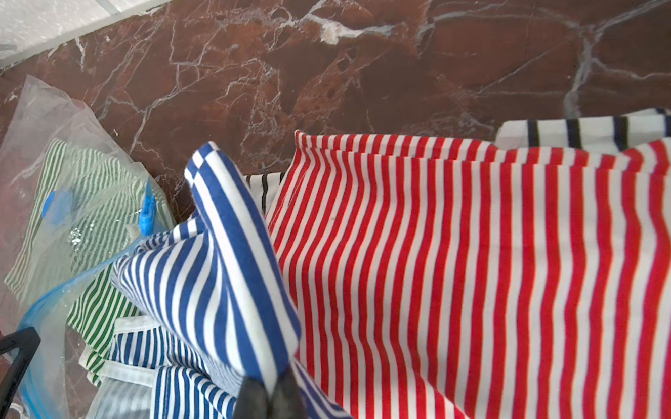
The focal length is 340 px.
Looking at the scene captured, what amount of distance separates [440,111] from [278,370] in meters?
0.234

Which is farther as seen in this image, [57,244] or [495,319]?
[57,244]

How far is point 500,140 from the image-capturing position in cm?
22.2

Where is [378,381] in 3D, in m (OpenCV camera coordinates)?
(0.023, 0.095, 0.222)

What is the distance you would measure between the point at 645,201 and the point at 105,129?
47.6 cm

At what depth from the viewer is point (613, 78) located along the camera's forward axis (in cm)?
25.0

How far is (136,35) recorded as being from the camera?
0.388 metres

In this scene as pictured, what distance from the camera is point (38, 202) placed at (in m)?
0.390

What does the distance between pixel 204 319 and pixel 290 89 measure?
0.251 meters

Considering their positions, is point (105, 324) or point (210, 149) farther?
point (105, 324)

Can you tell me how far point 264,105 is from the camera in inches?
12.51

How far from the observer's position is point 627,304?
0.634ft

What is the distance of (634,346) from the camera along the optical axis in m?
0.192

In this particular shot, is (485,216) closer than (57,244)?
Yes

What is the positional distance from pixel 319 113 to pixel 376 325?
0.171m

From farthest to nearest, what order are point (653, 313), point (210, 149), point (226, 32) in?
point (226, 32)
point (653, 313)
point (210, 149)

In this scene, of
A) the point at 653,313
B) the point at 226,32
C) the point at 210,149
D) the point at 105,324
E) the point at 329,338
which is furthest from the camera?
the point at 226,32

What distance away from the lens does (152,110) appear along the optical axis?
359 mm

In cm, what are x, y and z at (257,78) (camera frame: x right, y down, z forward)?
(-7.8, -12.2, 32.5)

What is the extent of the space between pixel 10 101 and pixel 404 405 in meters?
0.672

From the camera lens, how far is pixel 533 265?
0.670ft

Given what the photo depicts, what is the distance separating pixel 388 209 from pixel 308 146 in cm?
7.3

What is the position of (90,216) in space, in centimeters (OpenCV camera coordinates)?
(-28.7, 0.9, 35.4)
